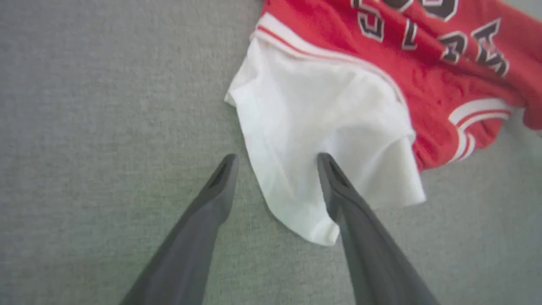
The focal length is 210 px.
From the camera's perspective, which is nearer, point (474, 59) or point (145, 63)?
point (145, 63)

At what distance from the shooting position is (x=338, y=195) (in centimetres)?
8.1

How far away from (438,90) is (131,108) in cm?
22.0

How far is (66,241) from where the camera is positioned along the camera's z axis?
9.6cm

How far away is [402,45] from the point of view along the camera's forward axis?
15.8 centimetres

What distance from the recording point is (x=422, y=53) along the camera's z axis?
6.26 inches

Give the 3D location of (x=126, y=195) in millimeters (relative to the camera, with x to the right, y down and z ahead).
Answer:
(-74, 26, 106)

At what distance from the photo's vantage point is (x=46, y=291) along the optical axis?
91mm

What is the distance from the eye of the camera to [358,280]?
0.199ft

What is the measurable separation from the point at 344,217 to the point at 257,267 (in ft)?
0.23

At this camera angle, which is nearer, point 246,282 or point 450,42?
point 246,282

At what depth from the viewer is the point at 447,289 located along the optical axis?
146mm

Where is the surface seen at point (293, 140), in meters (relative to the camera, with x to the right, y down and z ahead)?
(0.014, -0.002, 0.123)

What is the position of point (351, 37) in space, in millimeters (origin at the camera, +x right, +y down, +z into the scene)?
(59, -78, 147)

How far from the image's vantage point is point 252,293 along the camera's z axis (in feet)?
0.37

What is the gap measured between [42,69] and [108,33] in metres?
0.04

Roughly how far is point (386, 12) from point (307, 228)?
0.16 m

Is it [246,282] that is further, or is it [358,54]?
[358,54]

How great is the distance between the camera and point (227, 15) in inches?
5.55

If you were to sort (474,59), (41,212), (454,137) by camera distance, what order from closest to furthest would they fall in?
(41,212) < (454,137) < (474,59)

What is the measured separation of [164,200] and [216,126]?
1.94 inches

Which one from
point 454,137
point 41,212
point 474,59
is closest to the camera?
point 41,212

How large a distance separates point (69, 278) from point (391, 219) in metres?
0.19
